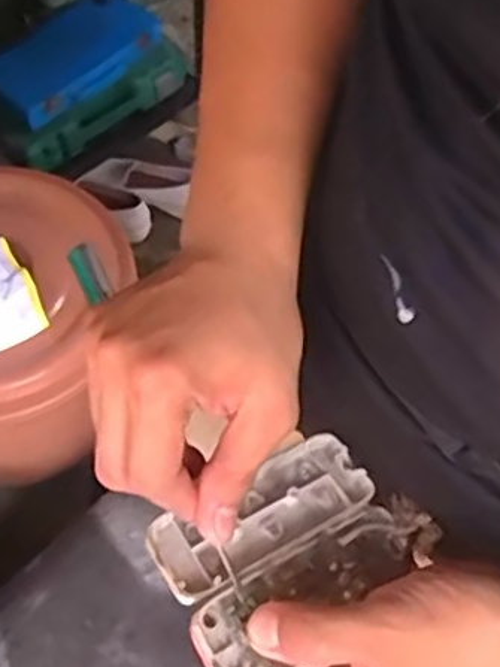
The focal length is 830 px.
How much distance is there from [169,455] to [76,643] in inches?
28.03

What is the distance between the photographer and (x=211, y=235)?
381 millimetres

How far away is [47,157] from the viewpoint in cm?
134.9

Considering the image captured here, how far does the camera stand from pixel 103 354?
352 millimetres

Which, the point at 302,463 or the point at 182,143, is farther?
the point at 182,143

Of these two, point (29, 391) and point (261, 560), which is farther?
point (29, 391)

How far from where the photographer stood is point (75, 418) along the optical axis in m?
1.129

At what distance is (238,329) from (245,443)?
5.4 centimetres

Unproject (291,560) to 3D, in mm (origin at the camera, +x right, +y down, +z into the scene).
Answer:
(19, 104, 400)

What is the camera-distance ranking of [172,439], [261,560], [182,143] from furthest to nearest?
[182,143]
[261,560]
[172,439]

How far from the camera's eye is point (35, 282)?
3.411 feet

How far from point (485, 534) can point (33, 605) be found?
755 millimetres

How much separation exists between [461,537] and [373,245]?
15.9cm

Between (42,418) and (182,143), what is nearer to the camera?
(42,418)

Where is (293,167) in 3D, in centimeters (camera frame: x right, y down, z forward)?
(2.0, -7.6, 38.0)

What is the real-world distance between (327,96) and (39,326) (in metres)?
0.696

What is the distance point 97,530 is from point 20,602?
0.398ft

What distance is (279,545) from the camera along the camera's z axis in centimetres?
40.0

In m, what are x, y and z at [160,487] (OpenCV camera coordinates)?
(-0.038, 0.064, 0.358)

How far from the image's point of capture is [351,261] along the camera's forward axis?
1.177ft

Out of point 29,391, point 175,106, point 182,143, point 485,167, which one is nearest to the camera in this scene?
point 485,167

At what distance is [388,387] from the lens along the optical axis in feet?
1.258

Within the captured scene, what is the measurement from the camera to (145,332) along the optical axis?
349 millimetres
